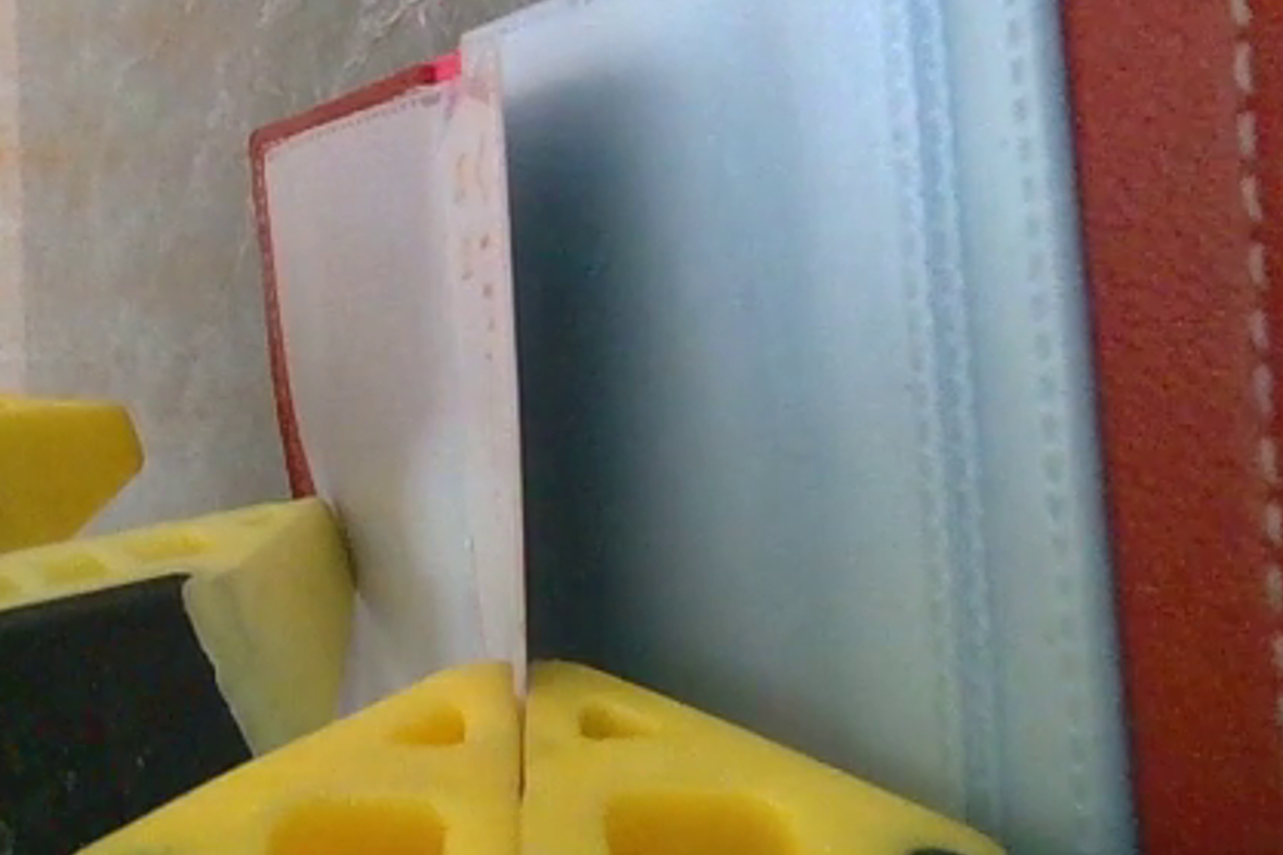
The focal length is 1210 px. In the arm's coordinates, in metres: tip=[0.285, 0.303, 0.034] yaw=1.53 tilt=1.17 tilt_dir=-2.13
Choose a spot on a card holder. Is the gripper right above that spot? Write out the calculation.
Card holder: at (1250, 312)
Where the gripper would land: (652, 697)
Offset right in the image ≈ 0.049 m
Offset up in the image ≈ 0.032 m
Image right, in the arm's axes = (cos(yaw), sin(yaw)) = (cos(1.53), sin(1.53)) = (0.041, 0.999)
Image up, in the arm's axes = (-sin(yaw), cos(yaw)) = (-0.999, 0.041)
Move = offset right × image right + offset up × image up = 0.049 × (0.041, 0.999) + 0.032 × (-0.999, 0.041) = (-0.030, 0.050) m
Goal = tip + move = (0.285, 0.303) + (-0.030, 0.050) = (0.255, 0.353) m
Distance to move = √((-0.030)² + 0.050²) = 0.058 m
Lined up (within 0.02 m)? 0.058 ≥ 0.02, so no
